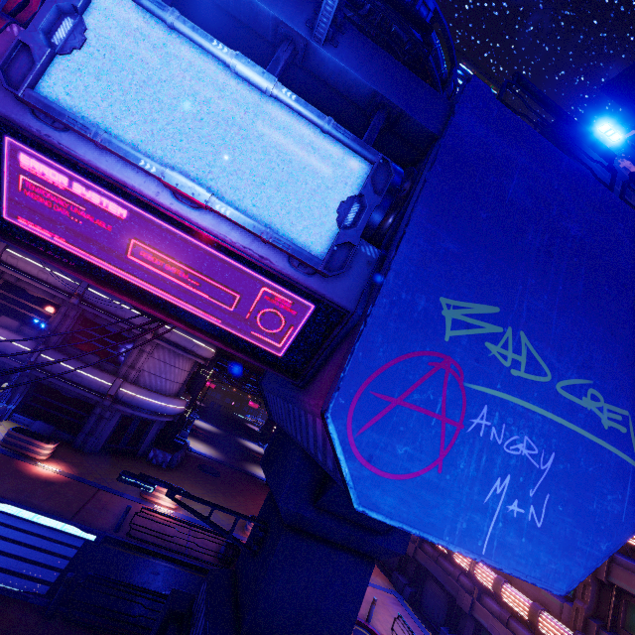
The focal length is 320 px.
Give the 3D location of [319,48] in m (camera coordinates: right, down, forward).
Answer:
(0.03, -3.56, 4.19)

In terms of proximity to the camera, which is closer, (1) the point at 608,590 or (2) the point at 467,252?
(2) the point at 467,252

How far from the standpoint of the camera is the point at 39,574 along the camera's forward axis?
1024cm

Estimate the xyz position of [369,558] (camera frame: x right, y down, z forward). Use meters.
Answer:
(1.07, 4.96, 6.54)

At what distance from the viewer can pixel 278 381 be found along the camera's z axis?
6805 mm

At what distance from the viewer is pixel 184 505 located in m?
6.52

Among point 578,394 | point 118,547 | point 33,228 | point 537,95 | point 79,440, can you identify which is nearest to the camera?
point 33,228

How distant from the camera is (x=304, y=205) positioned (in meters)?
3.63

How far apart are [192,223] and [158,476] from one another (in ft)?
75.0

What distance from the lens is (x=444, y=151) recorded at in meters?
4.44

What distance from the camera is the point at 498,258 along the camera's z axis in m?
4.46

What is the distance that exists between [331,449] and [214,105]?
4.09m

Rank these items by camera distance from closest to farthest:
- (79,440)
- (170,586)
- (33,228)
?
1. (33,228)
2. (170,586)
3. (79,440)

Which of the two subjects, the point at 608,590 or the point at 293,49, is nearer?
the point at 293,49

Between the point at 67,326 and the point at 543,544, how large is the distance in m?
25.2

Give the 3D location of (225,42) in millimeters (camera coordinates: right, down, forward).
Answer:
(-1379, -4136, 4770)

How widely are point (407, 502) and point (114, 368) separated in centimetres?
2274

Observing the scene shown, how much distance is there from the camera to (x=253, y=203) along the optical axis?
3508mm

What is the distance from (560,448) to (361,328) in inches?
130

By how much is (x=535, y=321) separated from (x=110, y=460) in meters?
24.2

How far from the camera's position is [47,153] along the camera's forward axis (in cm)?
339

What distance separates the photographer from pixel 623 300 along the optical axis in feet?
16.8

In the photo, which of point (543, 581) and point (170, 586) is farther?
point (170, 586)
